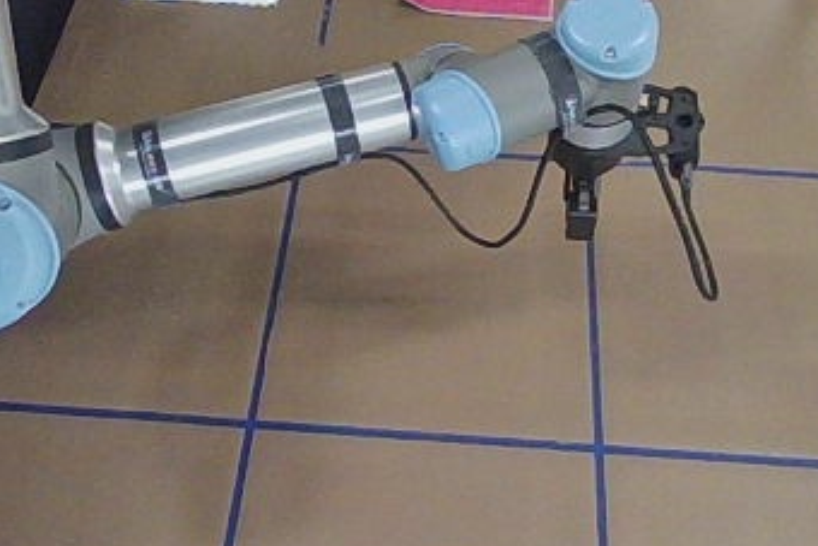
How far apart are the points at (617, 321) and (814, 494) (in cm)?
28.2
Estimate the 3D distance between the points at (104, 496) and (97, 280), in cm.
27.7
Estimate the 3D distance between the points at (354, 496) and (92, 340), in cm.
37.5
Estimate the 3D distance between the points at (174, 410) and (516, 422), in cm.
39.5
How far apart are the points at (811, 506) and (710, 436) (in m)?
0.123
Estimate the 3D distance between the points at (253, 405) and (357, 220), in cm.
27.6
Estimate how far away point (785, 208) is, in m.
1.190
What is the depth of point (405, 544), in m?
0.946
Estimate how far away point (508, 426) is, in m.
1.019
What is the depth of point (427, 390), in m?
1.042
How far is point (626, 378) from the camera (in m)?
1.054
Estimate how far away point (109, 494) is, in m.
0.975
